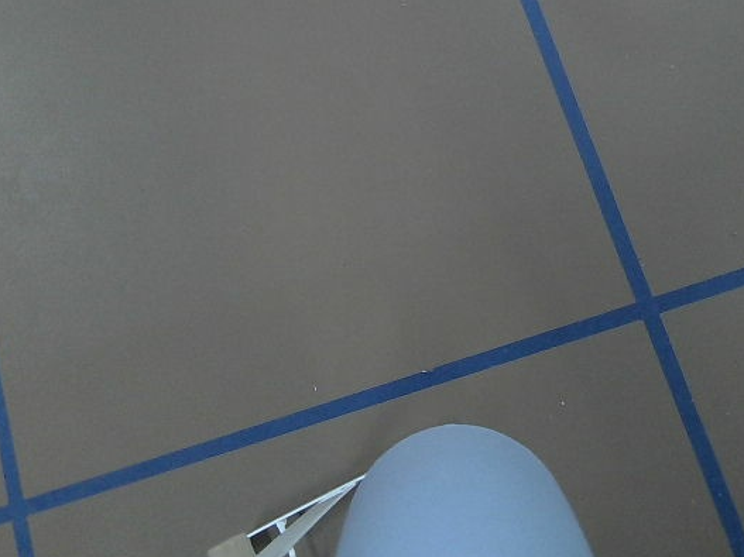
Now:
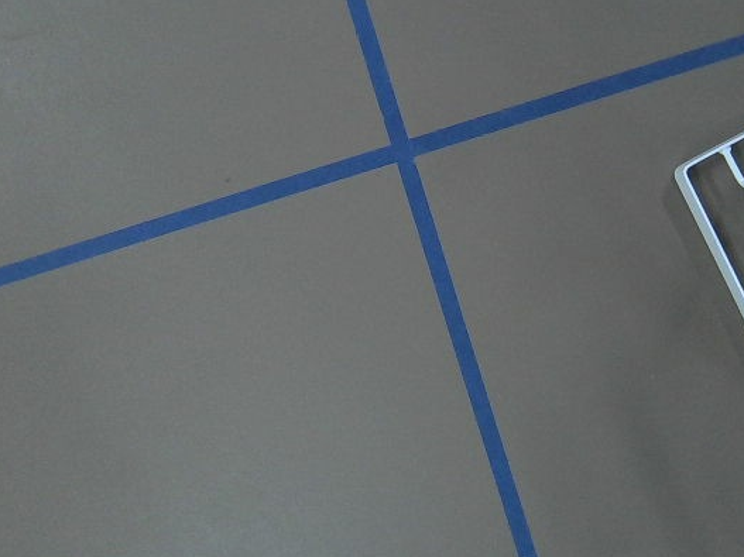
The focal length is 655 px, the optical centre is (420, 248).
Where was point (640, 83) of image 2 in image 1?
[223, 451]
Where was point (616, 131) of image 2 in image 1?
[201, 495]
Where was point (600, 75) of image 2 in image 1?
[190, 442]
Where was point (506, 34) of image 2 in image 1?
[113, 405]
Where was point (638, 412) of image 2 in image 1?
out of view
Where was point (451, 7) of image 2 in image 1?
[70, 381]
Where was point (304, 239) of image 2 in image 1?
out of view
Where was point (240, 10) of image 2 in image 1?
out of view
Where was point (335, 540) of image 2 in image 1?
out of view
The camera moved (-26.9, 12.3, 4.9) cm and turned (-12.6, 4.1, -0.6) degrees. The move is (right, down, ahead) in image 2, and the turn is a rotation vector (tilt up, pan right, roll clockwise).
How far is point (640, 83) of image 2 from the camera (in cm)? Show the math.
Match in image 1: (223, 451)
Lens distortion: small
Corrected for the turn = (223, 451) rotated by (12.6, -4.1, 0.6) degrees = (179, 302)
Disparity in x = 179 - 640 = -461 px
Pixels from centre = 179 - 420 = -241 px
Depth = (focal length × move right - pixels from centre × move ahead) / disparity = (655 × (-26.9) - (-241) × 4.9) / (-461) = (-17619.5 - (-1180.9)) / (-461) = -16438.6 / (-461) = 35.7 cm
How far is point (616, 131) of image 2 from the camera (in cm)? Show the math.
Match in image 1: (201, 495)
Lens distortion: small
Corrected for the turn = (201, 495) rotated by (12.6, -4.1, 0.6) degrees = (160, 343)
Disparity in x = 160 - 616 = -456 px
Pixels from centre = 160 - 420 = -260 px
Depth = (focal length × move right - pixels from centre × move ahead) / disparity = (655 × (-26.9) - (-260) × 4.9) / (-456) = (-17619.5 - (-1274)) / (-456) = -16345.5 / (-456) = 35.8 cm
